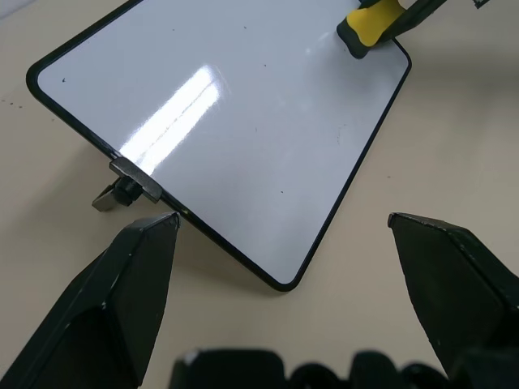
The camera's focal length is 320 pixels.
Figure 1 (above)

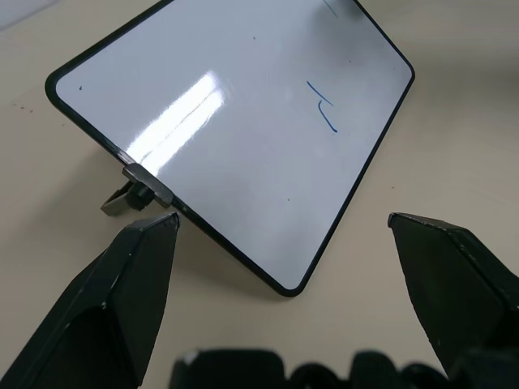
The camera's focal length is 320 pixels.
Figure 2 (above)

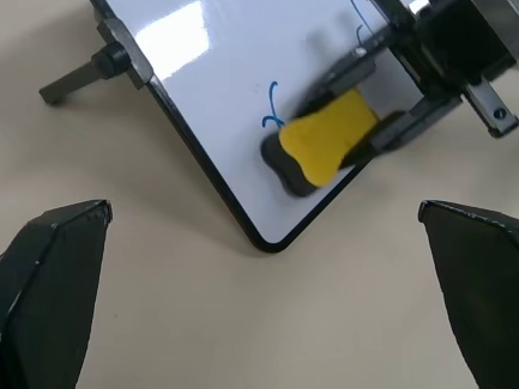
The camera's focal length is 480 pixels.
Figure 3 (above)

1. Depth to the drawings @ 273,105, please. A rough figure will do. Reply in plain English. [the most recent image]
Somewhere near 21 cm.
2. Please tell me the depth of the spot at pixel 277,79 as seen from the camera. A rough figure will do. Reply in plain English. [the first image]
Estimated at 20 cm.
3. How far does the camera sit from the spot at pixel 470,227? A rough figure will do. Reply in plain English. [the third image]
About 9 cm from the camera.
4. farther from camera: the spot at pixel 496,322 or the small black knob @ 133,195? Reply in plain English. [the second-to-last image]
Looks like the small black knob @ 133,195.
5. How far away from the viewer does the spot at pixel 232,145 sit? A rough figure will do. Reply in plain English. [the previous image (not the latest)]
Estimated at 18 cm.
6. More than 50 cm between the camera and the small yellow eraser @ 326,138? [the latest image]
no
